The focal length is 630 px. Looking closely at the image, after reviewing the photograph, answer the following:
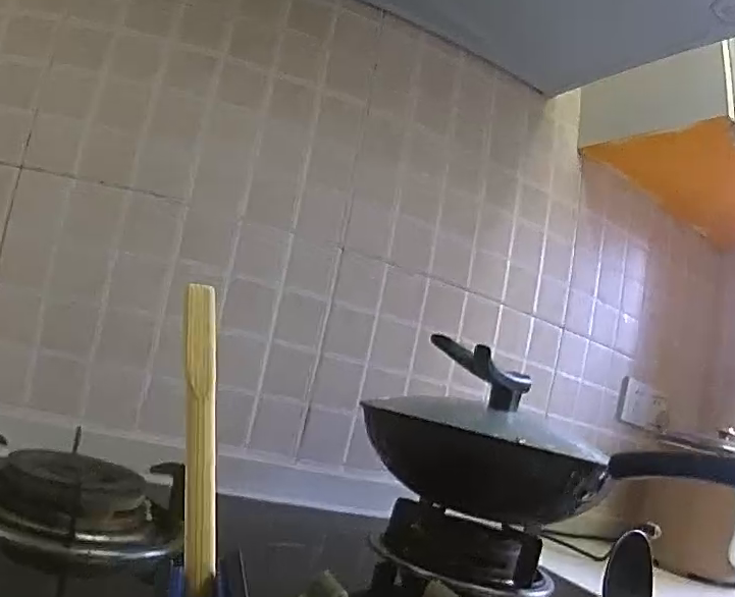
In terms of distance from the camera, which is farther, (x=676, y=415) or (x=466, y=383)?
(x=676, y=415)

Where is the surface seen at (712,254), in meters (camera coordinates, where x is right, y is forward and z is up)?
(0.848, 1.369, 0.146)

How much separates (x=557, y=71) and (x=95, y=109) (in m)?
0.757

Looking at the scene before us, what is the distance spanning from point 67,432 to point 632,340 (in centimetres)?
104.7

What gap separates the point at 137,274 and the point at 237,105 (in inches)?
10.92

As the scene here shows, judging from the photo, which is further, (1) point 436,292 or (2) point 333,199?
(1) point 436,292

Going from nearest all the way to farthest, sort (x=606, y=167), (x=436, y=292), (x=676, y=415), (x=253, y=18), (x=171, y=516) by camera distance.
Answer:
1. (x=171, y=516)
2. (x=253, y=18)
3. (x=436, y=292)
4. (x=606, y=167)
5. (x=676, y=415)

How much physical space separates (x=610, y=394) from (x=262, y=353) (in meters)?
0.712

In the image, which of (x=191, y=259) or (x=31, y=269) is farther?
(x=191, y=259)

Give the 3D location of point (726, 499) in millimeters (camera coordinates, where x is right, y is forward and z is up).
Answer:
(655, 940, -300)

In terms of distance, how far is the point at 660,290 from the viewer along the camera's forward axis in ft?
4.114

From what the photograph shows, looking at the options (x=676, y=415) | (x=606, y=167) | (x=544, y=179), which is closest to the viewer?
(x=544, y=179)

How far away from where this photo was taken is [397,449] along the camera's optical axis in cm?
62.0

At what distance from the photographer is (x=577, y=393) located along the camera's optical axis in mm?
1120

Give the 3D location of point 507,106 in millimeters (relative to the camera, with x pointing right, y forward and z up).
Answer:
(259, 1066, 342)

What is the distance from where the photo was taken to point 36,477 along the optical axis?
0.440m

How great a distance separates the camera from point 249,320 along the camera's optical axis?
83.3 centimetres

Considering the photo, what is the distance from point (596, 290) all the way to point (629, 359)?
16.5 centimetres

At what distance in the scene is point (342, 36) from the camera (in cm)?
92.2

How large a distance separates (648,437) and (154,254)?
103.4cm

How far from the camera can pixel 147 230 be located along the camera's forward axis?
774 millimetres

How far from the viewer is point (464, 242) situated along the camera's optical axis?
3.294ft

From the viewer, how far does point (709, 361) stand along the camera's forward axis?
4.430 ft
